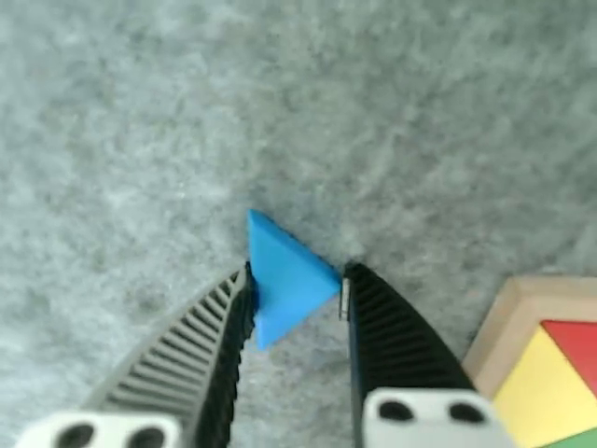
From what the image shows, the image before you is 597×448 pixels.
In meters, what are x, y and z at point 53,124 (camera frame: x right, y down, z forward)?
(-0.053, -0.022, 0.092)

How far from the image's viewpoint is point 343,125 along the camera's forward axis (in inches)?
3.67

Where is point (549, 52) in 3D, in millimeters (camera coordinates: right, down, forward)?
(51, -35, 85)

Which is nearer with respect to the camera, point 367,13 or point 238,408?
point 367,13

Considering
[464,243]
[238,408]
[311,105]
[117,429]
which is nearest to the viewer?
[117,429]

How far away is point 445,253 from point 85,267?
3.86 inches

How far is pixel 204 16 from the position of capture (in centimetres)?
8.1

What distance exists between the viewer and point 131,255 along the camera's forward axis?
11.3cm

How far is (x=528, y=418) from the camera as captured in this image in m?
0.146

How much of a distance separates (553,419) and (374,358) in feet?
0.333

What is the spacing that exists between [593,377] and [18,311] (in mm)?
178

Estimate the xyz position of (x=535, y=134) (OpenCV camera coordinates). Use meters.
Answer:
(0.053, -0.020, 0.095)

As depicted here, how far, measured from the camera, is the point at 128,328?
0.130 m

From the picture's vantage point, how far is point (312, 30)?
8.2 cm

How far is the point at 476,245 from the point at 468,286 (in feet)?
0.049

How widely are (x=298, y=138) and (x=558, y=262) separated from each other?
0.080 m

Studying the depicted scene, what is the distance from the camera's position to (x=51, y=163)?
0.097 metres

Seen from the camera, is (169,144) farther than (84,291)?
No

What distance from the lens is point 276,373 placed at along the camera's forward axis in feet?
0.473

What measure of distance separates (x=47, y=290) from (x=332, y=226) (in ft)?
0.274

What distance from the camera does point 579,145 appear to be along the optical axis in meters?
0.096

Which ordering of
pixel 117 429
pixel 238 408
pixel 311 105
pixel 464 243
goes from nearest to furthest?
pixel 117 429, pixel 311 105, pixel 464 243, pixel 238 408

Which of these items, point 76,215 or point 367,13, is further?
point 76,215
